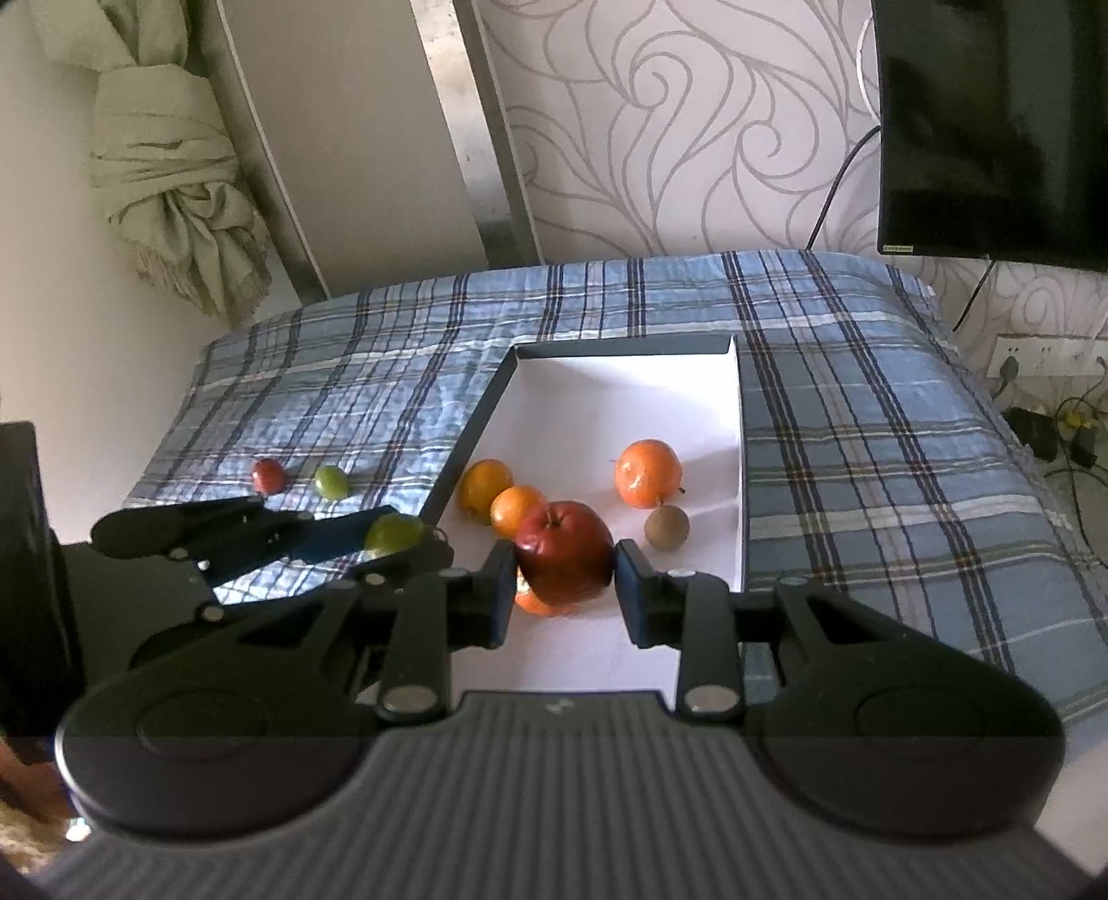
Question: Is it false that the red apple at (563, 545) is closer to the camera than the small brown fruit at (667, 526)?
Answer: no

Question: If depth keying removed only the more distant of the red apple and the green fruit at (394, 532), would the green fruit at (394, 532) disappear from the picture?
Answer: yes

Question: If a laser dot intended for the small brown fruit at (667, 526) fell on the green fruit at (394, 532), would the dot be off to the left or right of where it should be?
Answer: left

